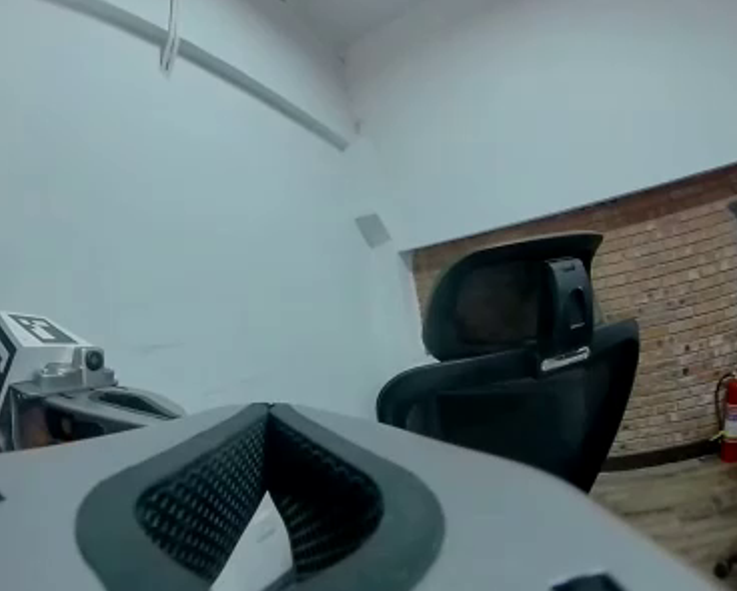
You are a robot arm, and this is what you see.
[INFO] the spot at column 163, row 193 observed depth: 78 cm
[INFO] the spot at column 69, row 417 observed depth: 13 cm
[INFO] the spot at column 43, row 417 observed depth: 12 cm
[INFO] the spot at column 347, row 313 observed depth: 164 cm
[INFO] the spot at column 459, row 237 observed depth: 183 cm
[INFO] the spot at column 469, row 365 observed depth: 45 cm
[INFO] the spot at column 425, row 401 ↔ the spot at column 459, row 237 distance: 152 cm
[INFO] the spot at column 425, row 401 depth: 46 cm
